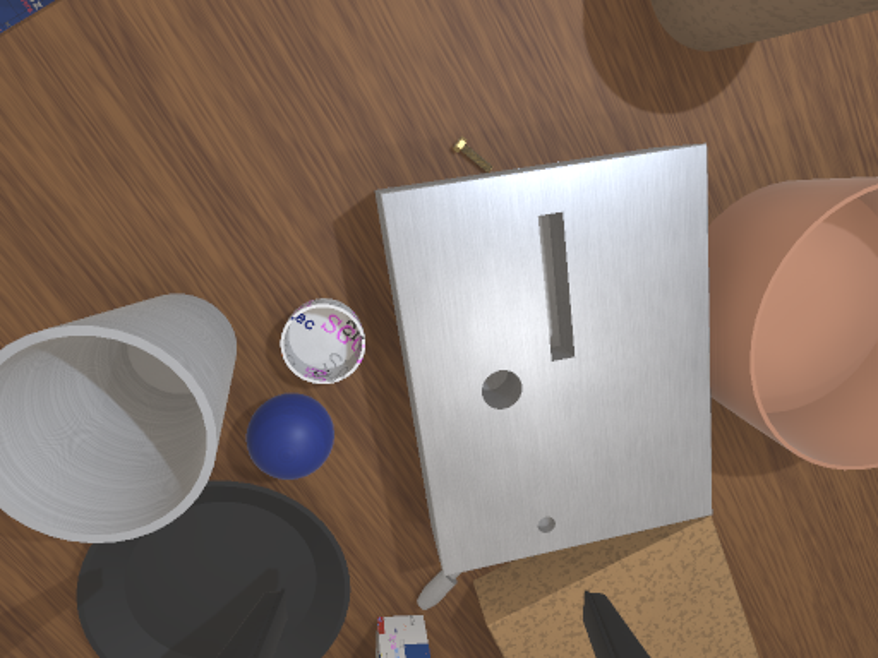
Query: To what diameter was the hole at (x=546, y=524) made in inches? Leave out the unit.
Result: 0.3
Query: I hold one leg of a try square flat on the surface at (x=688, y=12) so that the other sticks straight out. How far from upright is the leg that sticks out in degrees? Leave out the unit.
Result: 87
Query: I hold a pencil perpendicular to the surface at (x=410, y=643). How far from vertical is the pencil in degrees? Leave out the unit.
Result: 90
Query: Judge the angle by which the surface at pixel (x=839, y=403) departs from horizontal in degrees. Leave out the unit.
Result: 88
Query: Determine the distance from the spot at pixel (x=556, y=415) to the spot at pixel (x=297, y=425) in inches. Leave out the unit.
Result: 4.6
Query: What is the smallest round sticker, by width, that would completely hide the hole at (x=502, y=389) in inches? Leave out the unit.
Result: 0.7
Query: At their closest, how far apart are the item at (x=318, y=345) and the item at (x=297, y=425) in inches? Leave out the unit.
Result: 0.3
